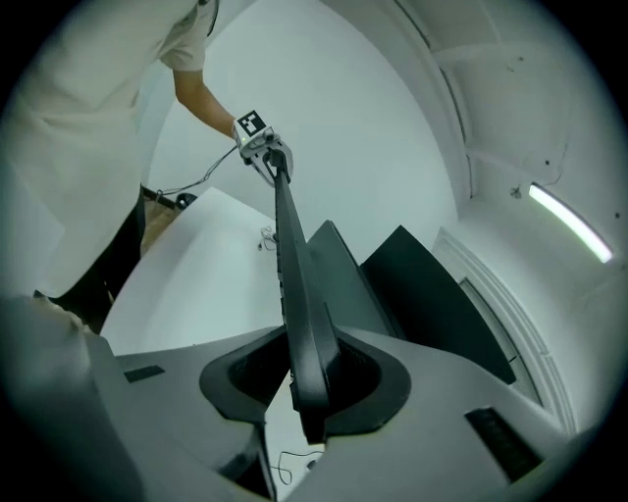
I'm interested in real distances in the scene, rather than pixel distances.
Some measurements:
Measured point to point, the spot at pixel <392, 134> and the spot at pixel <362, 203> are 0.863m apart.
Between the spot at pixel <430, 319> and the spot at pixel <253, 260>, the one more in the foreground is the spot at pixel <430, 319>.
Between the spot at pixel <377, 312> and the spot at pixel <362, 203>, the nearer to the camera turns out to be the spot at pixel <377, 312>.
